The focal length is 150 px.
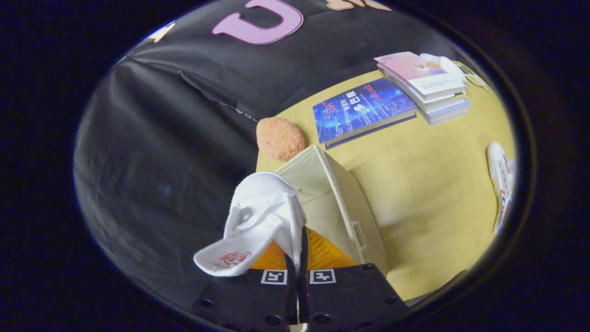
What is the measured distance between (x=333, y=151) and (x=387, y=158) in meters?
0.135

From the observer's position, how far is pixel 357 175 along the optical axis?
1.011ft

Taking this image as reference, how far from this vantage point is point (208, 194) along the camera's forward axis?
558mm

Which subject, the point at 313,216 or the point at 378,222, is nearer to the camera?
the point at 378,222

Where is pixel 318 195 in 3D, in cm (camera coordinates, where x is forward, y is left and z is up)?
(32.6, -4.3, -6.0)

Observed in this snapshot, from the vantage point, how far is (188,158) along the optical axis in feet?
1.624

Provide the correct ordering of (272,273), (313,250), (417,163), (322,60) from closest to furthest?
(272,273)
(313,250)
(417,163)
(322,60)

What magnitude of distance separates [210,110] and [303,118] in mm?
451

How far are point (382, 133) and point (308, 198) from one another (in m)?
0.242

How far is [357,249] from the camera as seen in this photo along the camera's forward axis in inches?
4.61

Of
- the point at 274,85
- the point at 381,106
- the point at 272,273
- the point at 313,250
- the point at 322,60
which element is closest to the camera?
the point at 272,273

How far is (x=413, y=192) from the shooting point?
22.5 centimetres

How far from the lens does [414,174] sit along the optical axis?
0.234 metres

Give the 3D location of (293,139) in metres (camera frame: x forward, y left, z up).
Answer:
(0.385, 0.013, 0.098)

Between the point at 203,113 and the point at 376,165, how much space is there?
27.95 inches

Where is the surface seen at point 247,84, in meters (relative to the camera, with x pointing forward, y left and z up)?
(0.545, 0.230, 0.452)

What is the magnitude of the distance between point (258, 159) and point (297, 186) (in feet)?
1.181

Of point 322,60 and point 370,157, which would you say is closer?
point 370,157

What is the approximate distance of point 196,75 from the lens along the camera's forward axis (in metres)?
0.423

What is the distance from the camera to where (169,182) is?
0.400m

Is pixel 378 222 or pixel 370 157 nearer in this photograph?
pixel 378 222

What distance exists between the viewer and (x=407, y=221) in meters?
0.215

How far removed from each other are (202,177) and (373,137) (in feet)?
2.088
